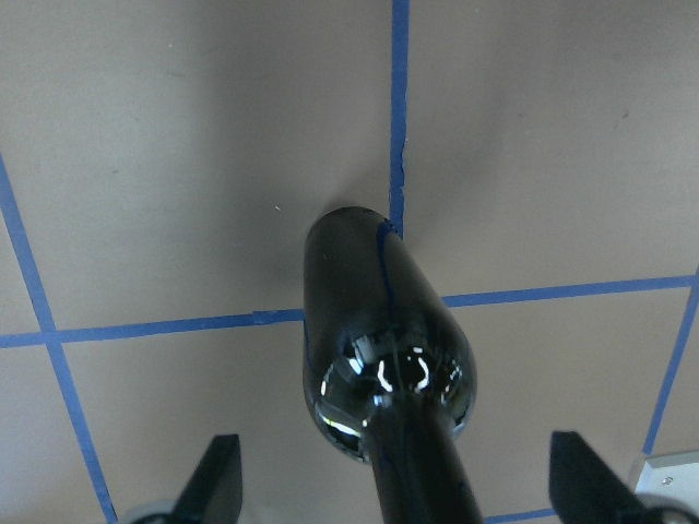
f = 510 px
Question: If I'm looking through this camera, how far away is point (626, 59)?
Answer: 31.4cm

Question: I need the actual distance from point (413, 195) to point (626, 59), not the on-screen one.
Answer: 15.5cm

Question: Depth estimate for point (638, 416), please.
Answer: 45.1cm

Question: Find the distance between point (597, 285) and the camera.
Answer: 38.4cm

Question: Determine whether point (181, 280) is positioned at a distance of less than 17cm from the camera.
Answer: no

